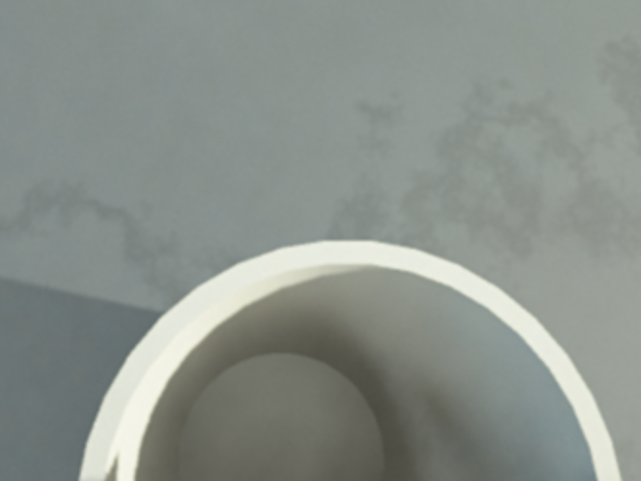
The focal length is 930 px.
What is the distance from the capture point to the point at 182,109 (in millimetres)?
211

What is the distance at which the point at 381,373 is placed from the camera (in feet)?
0.608

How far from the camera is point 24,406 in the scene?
0.197m

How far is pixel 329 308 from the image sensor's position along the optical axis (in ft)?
0.512

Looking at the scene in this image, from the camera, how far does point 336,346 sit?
185mm

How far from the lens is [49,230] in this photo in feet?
0.664

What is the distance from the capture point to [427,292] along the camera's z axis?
134 millimetres

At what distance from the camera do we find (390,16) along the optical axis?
22.2 cm
